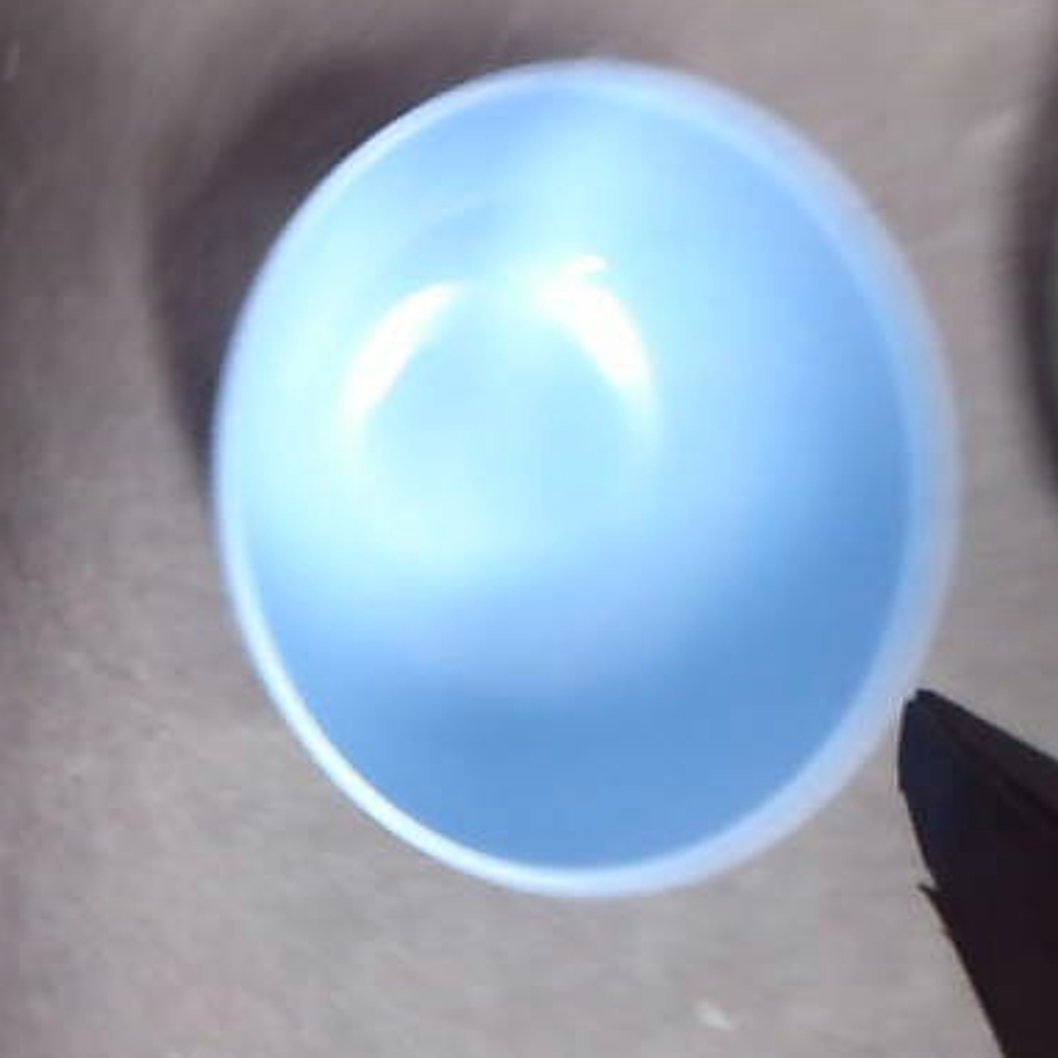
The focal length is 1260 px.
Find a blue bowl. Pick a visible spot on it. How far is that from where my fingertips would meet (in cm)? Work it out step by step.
Where the fingertips would meet: at (450, 735), depth ≈ 12.3 cm
Blue bowl: at (581, 415), depth ≈ 26.2 cm
Ahead = object depth − fingertip depth = 26.2 − 12.3 = 13.9 cm
Right of the fingertips ≈ 2.8 cm
Down from the fingertips ≈ -3.3 cm
Distance = √(ahead² + right² + down²) = √(13.9² + 2.8² + (-3.3)²) = 14.6 cm
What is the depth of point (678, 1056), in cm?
28.1
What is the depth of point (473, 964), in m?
0.265
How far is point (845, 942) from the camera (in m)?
0.297
